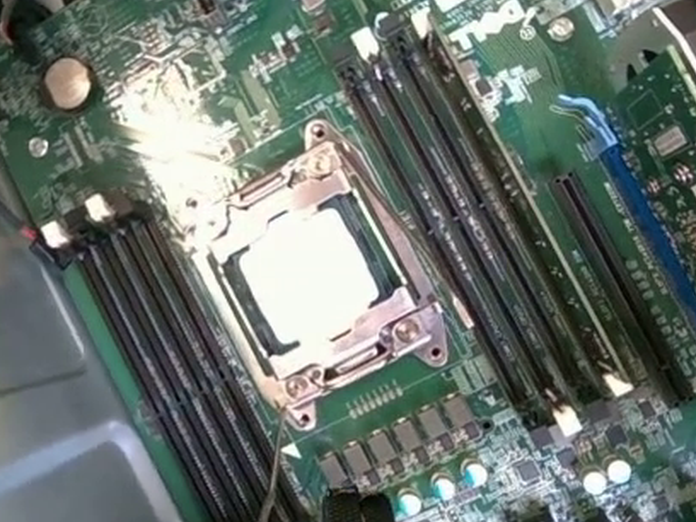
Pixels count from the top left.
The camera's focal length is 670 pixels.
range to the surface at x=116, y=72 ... 26.7 cm
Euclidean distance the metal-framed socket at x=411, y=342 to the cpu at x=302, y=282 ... 4.6 cm
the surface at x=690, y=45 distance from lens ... 17.9 cm
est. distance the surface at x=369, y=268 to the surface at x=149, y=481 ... 12.2 cm
